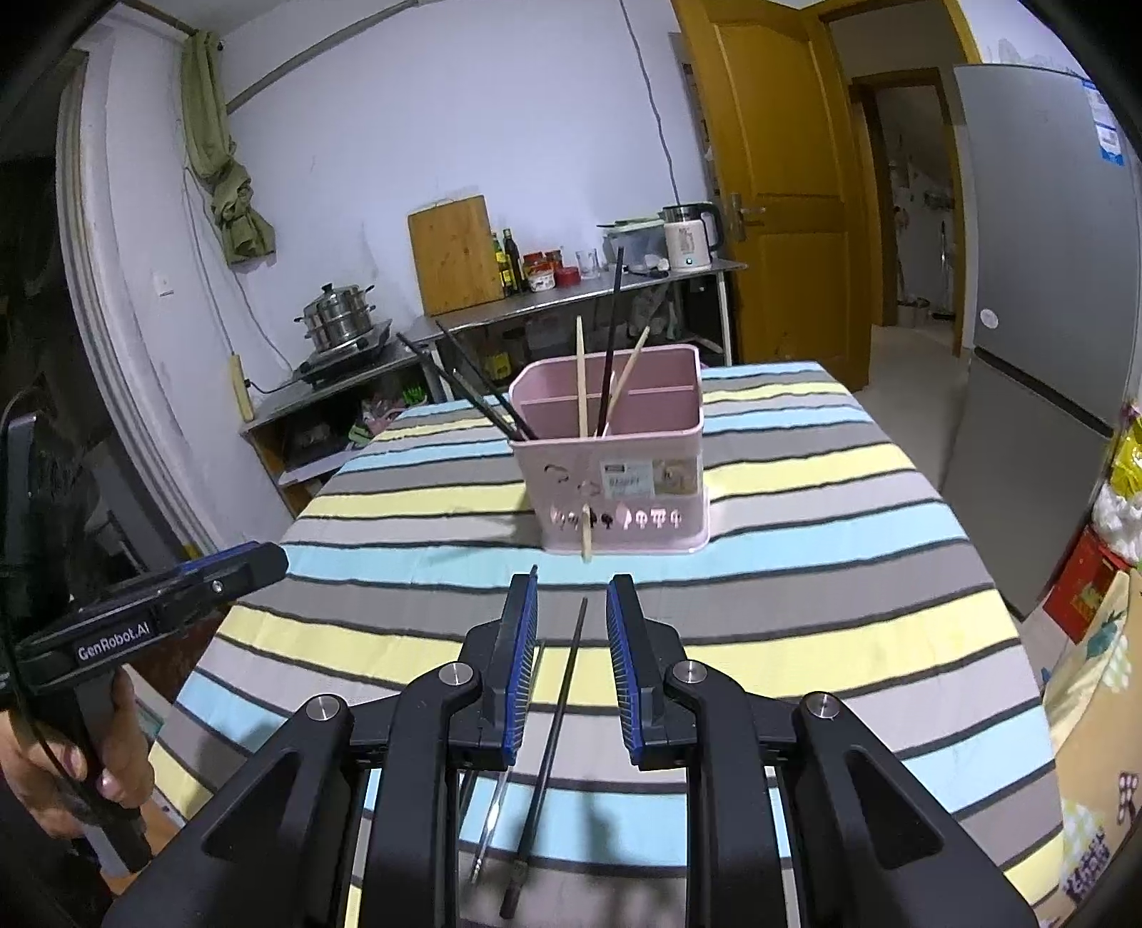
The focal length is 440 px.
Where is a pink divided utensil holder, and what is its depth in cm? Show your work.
Location: (640, 475)
Opposite edges: (515, 457), (701, 447)
Apparent size = √((701 - 515)² + (457 - 447)²) = 186 px
Physical size ≈ 13.9 cm
Depth = focal length × physical size / apparent size = 440 × 13.9 / 186 = 32.9 cm
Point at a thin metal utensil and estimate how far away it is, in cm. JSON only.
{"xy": [529, 832], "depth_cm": 18.7}
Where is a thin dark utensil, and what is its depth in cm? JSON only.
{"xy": [497, 420], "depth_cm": 32.3}
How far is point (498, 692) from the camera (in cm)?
7.7
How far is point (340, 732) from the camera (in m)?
0.061
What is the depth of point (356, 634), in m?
0.339
